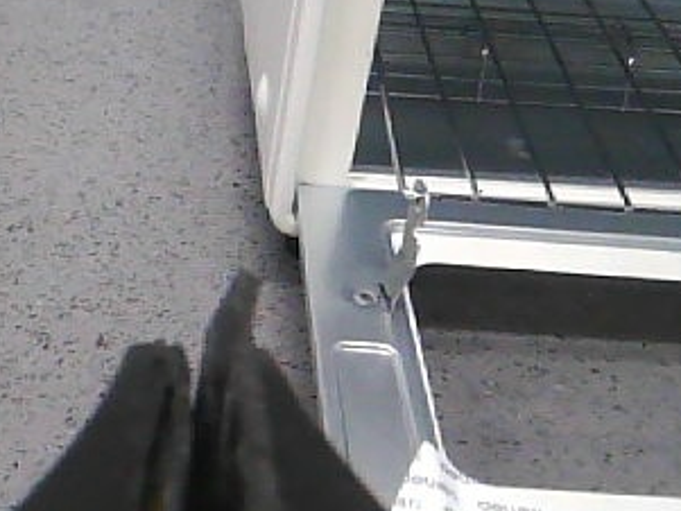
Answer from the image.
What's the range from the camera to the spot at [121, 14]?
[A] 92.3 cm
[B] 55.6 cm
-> B
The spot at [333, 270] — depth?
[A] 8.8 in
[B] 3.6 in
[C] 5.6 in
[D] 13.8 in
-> D
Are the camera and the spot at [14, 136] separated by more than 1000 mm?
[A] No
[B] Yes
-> A
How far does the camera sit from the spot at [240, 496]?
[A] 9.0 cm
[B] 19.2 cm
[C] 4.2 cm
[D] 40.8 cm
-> A
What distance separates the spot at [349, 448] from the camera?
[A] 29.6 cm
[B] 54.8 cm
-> A
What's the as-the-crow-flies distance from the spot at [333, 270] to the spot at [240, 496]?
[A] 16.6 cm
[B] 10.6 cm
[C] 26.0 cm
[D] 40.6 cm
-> C
